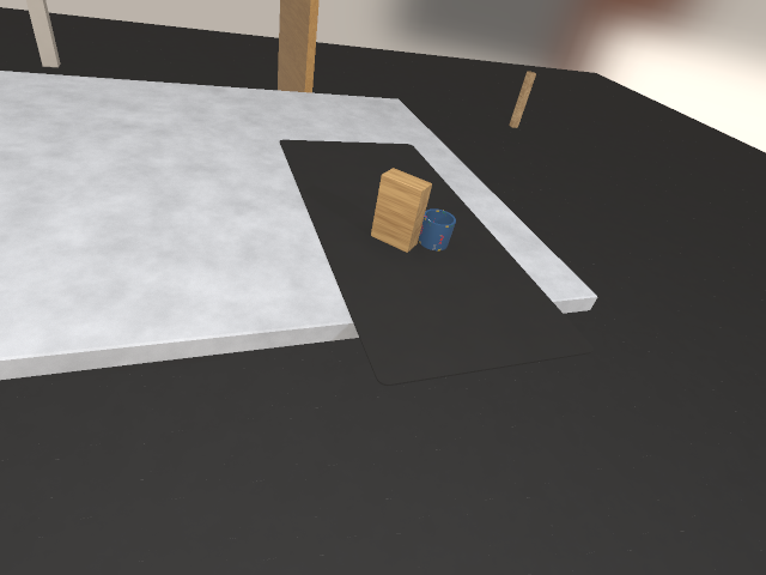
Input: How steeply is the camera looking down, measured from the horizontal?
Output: 37 deg
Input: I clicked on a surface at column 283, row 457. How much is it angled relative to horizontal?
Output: 0 deg
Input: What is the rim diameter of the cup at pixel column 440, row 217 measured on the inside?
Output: 0.039 metres
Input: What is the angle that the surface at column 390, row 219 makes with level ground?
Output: 90 deg
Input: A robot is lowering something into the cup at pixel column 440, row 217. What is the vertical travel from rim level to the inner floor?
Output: 0.037 metres
